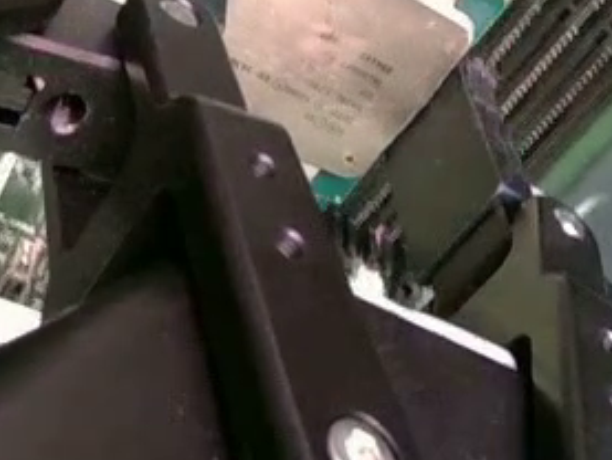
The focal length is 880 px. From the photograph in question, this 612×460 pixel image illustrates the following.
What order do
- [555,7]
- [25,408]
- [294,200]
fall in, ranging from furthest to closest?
[555,7], [294,200], [25,408]

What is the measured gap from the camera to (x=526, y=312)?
0.354 ft

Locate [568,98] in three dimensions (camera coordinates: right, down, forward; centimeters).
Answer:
(5.8, -2.9, 19.5)

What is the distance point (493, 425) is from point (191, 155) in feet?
0.131

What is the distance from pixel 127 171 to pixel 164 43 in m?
0.016

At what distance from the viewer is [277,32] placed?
0.143 meters

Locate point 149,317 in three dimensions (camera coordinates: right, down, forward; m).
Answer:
(-0.013, 0.007, 0.075)

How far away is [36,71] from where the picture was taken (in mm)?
101

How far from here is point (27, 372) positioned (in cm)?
6.5

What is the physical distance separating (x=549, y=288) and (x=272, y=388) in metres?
0.051

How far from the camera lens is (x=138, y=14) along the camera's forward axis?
10.8 cm

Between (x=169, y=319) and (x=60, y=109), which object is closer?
(x=169, y=319)

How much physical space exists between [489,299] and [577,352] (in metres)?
0.024

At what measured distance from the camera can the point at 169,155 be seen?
0.092m

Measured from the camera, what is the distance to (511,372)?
0.098 metres

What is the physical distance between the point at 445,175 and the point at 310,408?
0.083m

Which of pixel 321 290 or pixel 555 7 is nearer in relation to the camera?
pixel 321 290

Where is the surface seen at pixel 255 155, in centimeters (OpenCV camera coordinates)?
(-0.5, -0.8, 9.0)

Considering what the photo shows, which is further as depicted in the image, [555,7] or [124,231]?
[555,7]

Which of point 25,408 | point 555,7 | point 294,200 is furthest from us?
point 555,7

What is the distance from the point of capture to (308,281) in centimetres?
7.9

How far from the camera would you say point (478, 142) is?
139mm
